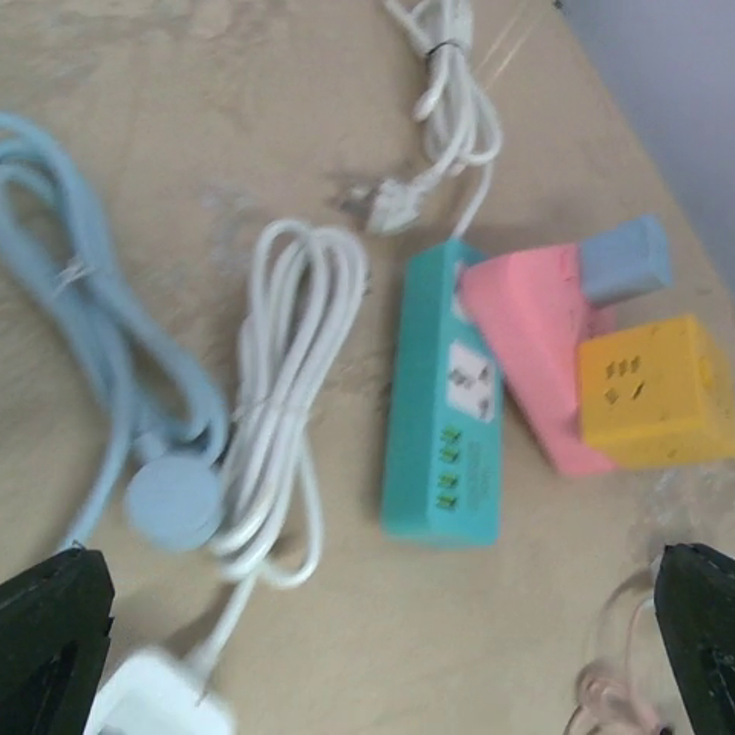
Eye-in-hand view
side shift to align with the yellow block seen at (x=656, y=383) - 13 cm to the right.
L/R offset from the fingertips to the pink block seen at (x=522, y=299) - 7 cm to the right.
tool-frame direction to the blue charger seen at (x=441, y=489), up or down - Down.
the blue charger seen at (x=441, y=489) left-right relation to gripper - Right.
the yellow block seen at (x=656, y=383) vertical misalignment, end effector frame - 6 cm down.
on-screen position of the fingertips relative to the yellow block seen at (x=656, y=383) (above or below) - Below.
